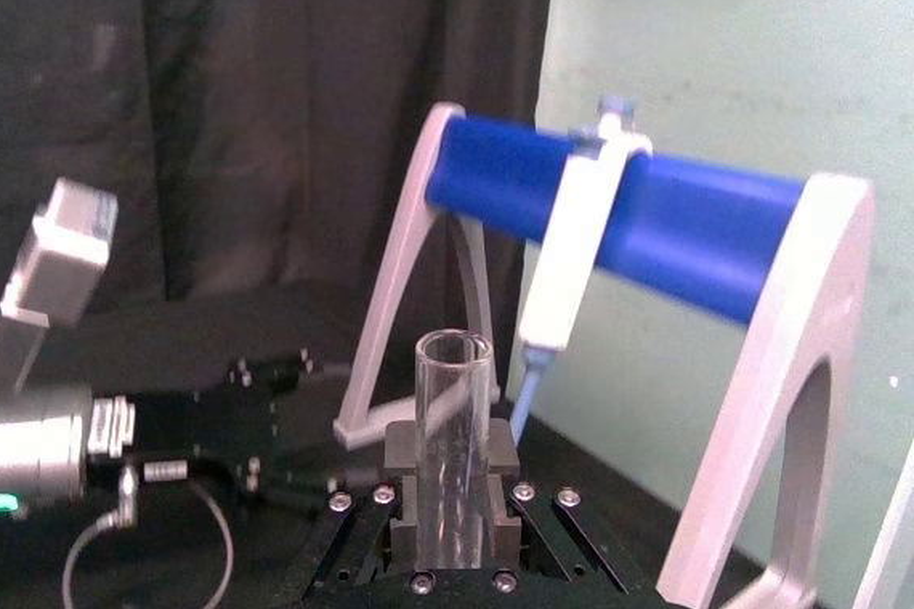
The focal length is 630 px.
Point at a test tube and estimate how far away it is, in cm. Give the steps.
Location: (444, 390)
Edges: (417, 449), (486, 449)
Span in the image = 486 - 417 = 69 px
Actual span ≈ 1.5 cm
Depth = focal length · actual span / span in the image = 630 · 1.5 / 69 = 13.7 cm
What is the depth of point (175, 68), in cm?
68.8
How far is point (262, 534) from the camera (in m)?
0.42
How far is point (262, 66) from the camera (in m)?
0.74
